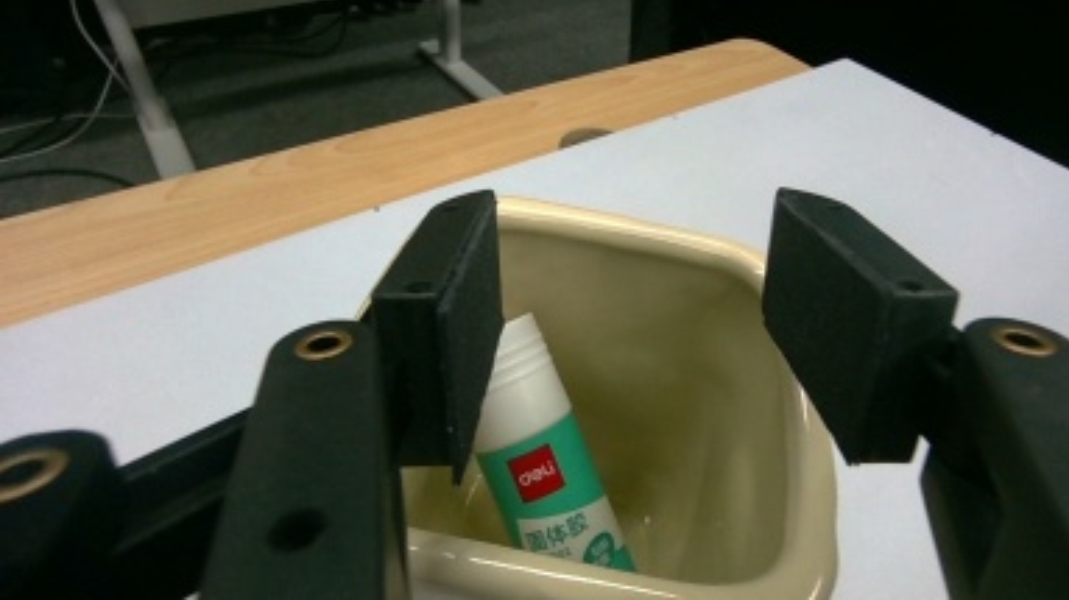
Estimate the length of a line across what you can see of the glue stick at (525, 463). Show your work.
Physical span ≈ 2.3 cm
Endpoints: (485, 479), (581, 441)
Span in the image = √((581 - 485)² + (479 - 441)²) = 103 px
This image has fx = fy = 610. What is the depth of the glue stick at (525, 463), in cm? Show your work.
Depth = focal length · physical span / span in the image = 610 · 2.3 / 103 = 13.6 cm
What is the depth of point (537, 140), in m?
0.39
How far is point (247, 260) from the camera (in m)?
0.26
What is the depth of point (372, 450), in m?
0.06
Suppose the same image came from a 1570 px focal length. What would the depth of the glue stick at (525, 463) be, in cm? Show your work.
Depth = focal length · physical span / span in the image = 1570 · 2.3 / 103 = 35.1 cm
